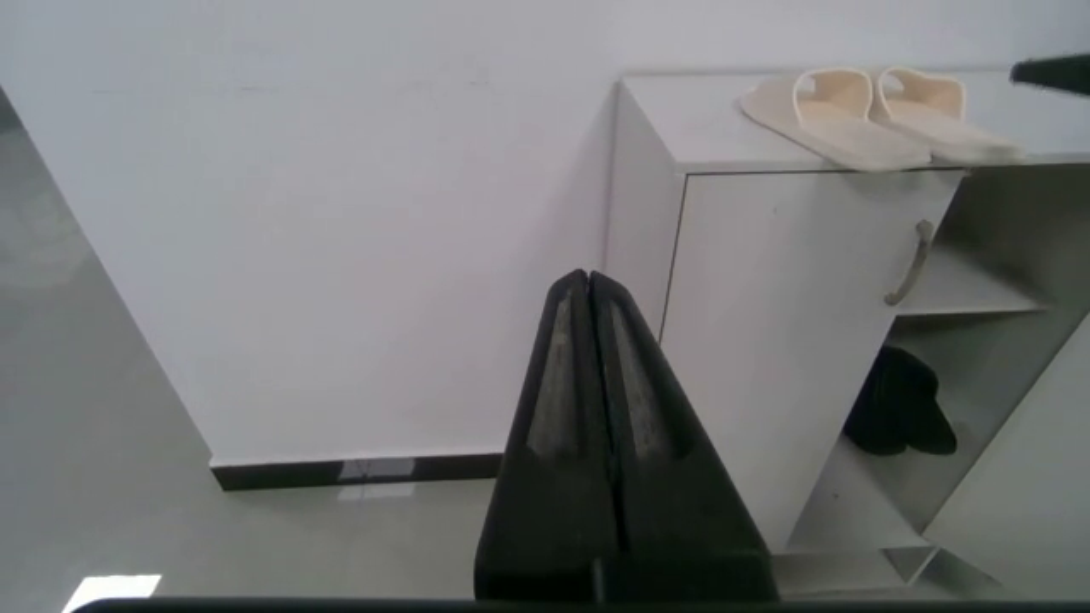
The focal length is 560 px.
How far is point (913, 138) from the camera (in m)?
0.387
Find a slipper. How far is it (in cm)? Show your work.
Pixel: (811, 104)
Endpoints: (774, 78), (928, 158)
Span in the image = √((928 - 774)² + (158 - 78)²) = 174 px
Physical span ≈ 12.9 cm
Distance from the camera = focal length · physical span / span in the image = 560 · 12.9 / 174 = 41.5 cm
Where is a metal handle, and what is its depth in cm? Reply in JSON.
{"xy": [925, 229], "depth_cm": 42.9}
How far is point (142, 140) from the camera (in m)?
0.557
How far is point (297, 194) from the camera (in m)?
0.604
